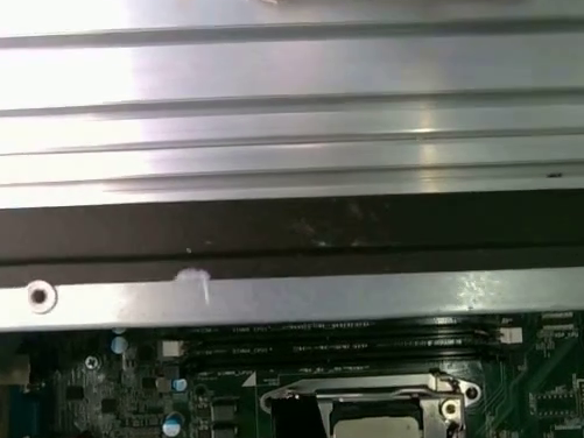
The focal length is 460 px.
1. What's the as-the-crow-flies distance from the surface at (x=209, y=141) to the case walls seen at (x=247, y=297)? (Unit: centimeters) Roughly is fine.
20 centimeters
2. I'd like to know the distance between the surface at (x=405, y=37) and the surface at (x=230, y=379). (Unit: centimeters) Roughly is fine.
20 centimeters
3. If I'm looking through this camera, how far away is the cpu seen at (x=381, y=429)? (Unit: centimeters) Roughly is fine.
20 centimeters
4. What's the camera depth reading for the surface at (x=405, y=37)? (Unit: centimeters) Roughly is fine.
26 centimeters
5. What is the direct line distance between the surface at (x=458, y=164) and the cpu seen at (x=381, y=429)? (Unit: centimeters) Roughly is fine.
15 centimeters
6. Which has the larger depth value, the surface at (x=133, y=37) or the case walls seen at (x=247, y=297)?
the surface at (x=133, y=37)
